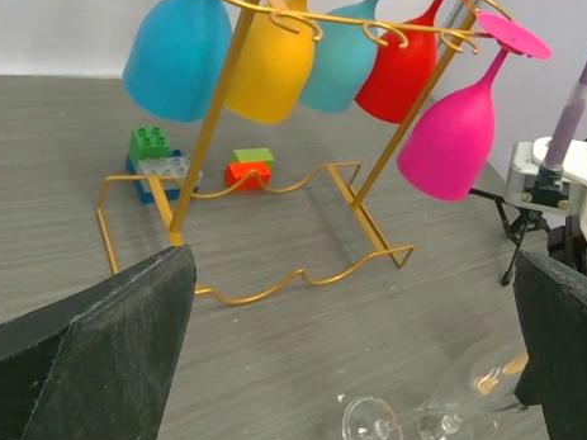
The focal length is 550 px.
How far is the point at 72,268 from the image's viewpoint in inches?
22.13

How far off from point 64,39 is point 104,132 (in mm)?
142

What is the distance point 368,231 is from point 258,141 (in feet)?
0.718

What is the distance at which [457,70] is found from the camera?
104.5cm

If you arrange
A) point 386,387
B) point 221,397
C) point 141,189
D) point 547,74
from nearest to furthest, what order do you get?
point 221,397, point 386,387, point 141,189, point 547,74

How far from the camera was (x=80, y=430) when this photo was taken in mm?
96

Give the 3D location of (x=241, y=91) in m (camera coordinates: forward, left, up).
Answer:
(0.492, 0.045, 0.114)

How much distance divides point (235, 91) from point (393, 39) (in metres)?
0.182

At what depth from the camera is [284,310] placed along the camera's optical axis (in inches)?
23.96

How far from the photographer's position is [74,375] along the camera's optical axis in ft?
0.306

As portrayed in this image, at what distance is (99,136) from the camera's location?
690mm

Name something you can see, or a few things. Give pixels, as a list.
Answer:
- wine glass rack [203,140]
- blue glass [175,51]

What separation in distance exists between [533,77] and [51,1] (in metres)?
0.746

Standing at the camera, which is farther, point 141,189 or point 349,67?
point 141,189

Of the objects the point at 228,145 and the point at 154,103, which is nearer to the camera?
the point at 154,103

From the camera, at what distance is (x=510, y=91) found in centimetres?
95.1

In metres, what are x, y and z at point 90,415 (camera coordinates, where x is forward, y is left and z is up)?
(0.099, 0.034, -0.033)

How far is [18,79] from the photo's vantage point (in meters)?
0.708
